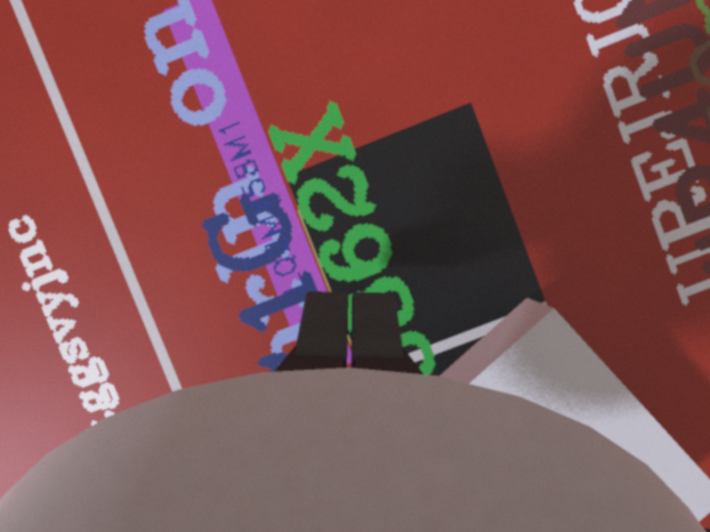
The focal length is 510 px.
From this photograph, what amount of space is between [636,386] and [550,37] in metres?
0.09

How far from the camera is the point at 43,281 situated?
12.6cm

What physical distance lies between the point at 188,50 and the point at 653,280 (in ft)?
0.41

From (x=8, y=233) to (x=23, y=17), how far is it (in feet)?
0.17

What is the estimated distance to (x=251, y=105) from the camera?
0.12 meters

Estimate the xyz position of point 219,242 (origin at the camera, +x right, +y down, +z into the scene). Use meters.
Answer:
(-0.033, -0.006, 0.125)

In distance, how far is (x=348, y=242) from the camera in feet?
0.41

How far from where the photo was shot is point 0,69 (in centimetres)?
12.3

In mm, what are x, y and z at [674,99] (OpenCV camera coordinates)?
(75, -39, 121)

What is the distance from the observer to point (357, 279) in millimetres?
125

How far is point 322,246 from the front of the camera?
124 mm

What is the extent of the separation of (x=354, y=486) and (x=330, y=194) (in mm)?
104

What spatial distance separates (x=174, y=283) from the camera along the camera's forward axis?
0.12 metres

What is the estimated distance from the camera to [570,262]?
0.12m
